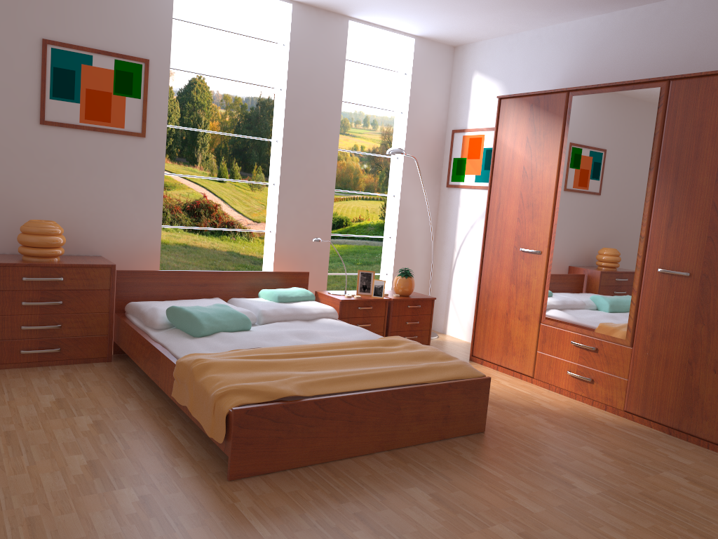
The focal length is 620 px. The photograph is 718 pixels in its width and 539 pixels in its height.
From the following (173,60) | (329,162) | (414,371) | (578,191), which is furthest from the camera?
(173,60)

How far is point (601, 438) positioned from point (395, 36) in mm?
3688

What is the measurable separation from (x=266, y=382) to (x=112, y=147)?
7.57ft

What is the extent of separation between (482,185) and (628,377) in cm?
218

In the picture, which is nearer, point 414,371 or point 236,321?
point 414,371

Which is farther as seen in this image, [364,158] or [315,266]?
[364,158]

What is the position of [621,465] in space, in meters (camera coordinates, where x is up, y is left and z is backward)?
(-0.94, -1.26, -2.98)

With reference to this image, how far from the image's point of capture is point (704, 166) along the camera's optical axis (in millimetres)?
3337

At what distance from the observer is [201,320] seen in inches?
137

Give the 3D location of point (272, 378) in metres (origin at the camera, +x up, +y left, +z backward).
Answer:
(-0.49, 0.39, -2.79)

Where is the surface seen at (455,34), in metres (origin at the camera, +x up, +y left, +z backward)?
(1.97, -0.81, -5.21)

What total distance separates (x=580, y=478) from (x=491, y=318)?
1.91m

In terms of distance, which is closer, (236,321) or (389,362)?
(389,362)

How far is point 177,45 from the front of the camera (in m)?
6.30

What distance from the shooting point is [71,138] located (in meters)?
3.99

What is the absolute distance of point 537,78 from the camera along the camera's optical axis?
485 cm

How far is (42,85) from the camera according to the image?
384cm

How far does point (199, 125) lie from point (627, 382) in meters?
4.84

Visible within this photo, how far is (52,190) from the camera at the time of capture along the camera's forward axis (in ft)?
13.0

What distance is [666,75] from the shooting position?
3993mm

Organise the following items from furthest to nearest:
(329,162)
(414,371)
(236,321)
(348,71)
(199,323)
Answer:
(348,71) > (329,162) > (236,321) > (199,323) > (414,371)

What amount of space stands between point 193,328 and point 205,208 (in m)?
3.44

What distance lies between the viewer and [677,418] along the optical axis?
3.44 metres
